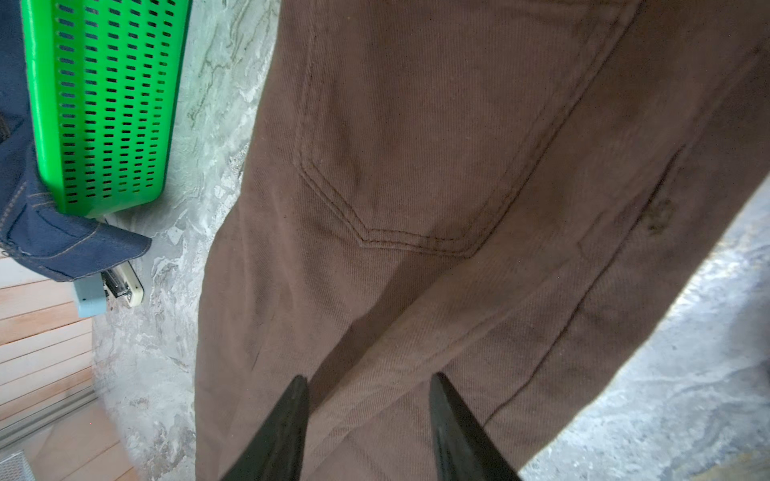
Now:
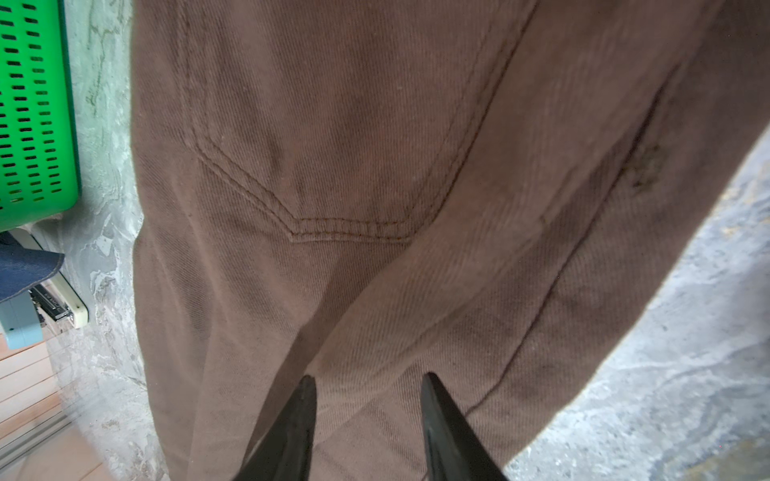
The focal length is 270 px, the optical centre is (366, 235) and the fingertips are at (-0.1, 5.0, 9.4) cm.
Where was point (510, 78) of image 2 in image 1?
[558, 144]
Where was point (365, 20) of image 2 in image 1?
[446, 88]
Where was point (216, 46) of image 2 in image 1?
[329, 95]
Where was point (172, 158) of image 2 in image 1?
[278, 171]
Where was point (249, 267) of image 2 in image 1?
[321, 264]
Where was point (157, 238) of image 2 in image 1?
[246, 233]
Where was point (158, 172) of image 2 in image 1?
[263, 181]
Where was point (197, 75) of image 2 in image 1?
[312, 114]
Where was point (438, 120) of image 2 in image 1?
[496, 165]
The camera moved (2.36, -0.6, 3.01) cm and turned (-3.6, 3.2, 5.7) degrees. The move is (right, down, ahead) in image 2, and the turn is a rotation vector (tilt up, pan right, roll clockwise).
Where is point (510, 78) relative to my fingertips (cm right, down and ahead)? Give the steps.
Match in image 1: (558, 144)
Lens distortion: small, but non-square pixels can throw off triangulation
Depth ≈ 7.7 cm
Right of the camera ≈ 4.1 cm
Down from the camera ≈ -4.2 cm
From the fingertips = (right, down, depth) − fingertips = (4.1, -4.2, 7.7) − (-0.1, 5.0, 9.4) = (4.2, -9.2, -1.7) cm
Is that point where the fingertips would close? no
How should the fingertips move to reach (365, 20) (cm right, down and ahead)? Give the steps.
Match in image 1: (446, 88)
Lens distortion: small
Corrected for the turn = (446, 88) rotated by (3.6, -3.2, -5.7) degrees = (416, 61)
Disparity in x = 416 − 365 = 51 px
Pixels from centre = 416 − 366 = 50 px
Depth = (focal length × move right − pixels from centre × move ahead) ÷ disparity = (270 × 2.36 − 50 × 3.01) ÷ 51 = (637.2 − 150.5) ÷ 51 = 486.7 ÷ 51 = 9.5 cm
Right of the camera ≈ 0.0 cm
Down from the camera ≈ -7.2 cm
From the fingertips = (right, down, depth) − fingertips = (0.0, -7.2, 9.5) − (-0.1, 5.0, 9.4) = (0.1, -12.2, 0.1) cm
Is that point where the fingertips would close? no
